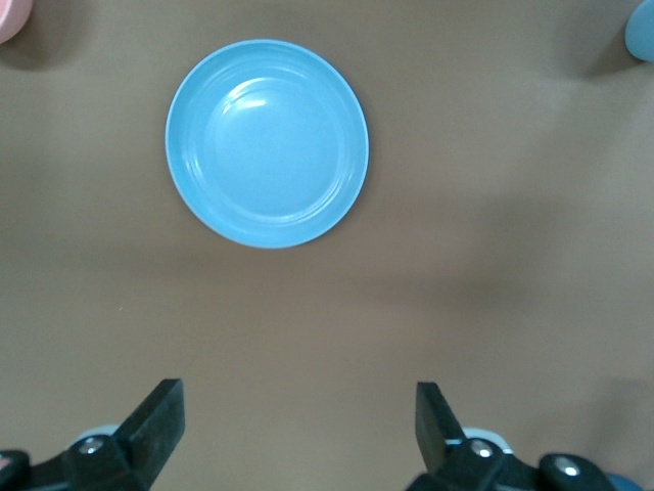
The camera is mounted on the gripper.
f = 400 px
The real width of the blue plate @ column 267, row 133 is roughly 20.1 centimeters.
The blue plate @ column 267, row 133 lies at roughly 40.3 centimeters from the camera.
